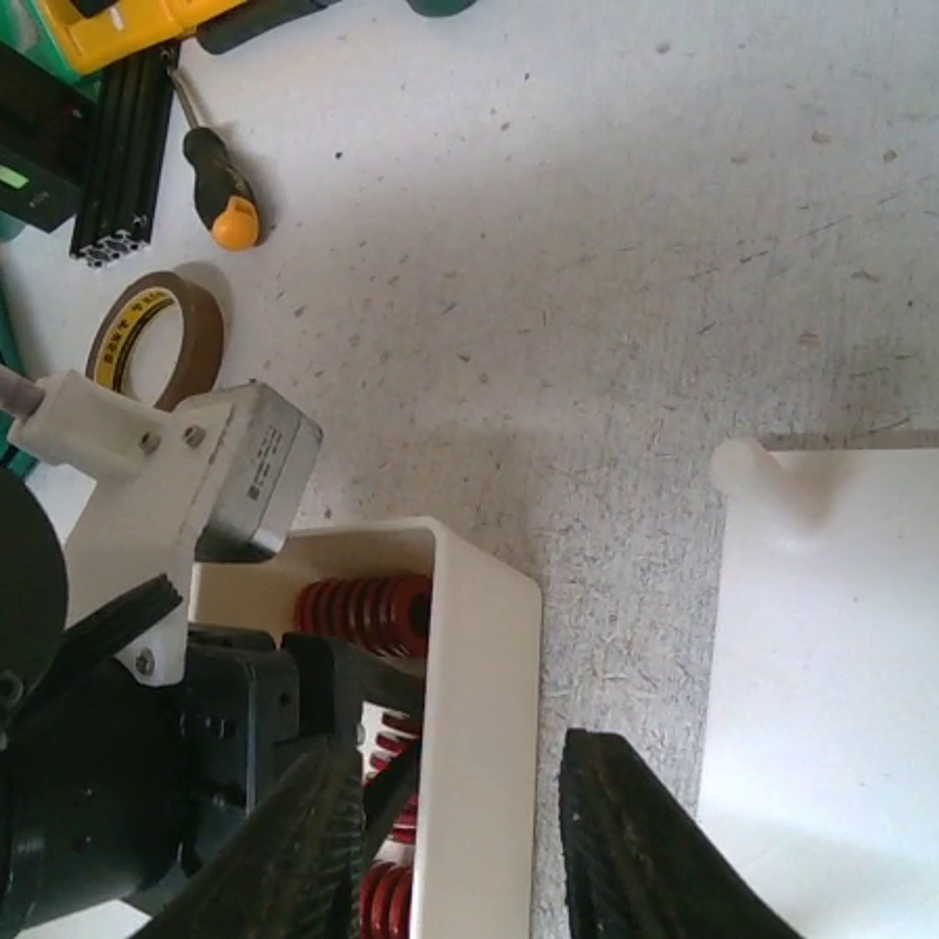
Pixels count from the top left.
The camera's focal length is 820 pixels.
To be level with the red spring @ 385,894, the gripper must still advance 10.8 centimetres.
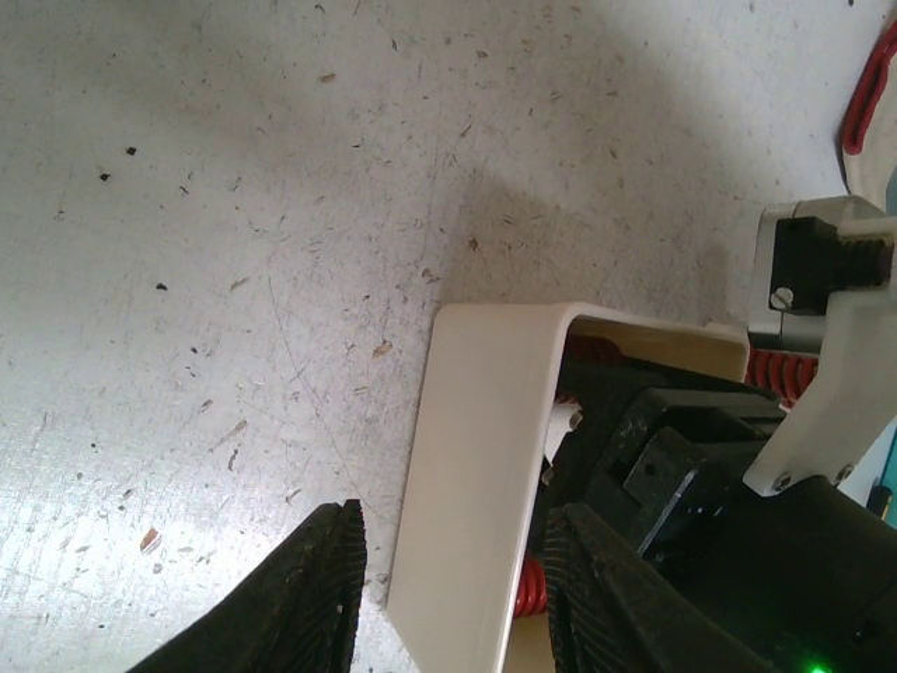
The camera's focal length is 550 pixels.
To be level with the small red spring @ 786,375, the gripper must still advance 17.9 centimetres.
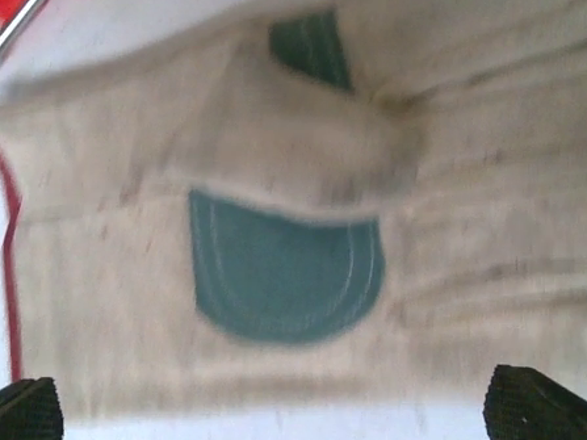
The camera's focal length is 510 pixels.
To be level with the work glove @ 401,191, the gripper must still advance 7.2 centimetres.
